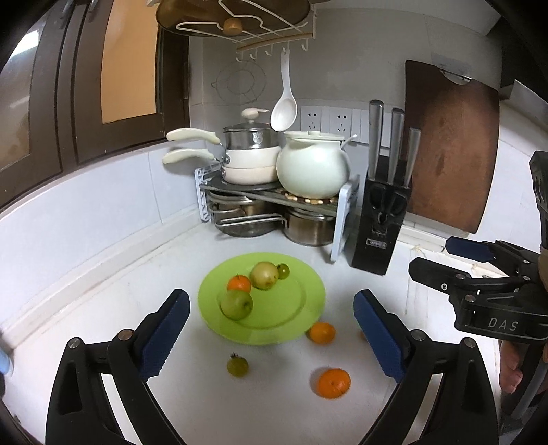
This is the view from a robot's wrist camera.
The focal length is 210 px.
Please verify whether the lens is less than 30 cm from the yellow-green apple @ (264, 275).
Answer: No.
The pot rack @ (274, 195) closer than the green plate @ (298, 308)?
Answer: No.
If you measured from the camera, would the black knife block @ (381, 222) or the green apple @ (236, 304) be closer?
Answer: green apple
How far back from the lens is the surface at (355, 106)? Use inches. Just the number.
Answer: 17.4
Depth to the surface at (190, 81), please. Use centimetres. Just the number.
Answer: 48.1
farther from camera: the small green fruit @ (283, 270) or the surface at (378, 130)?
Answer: small green fruit @ (283, 270)
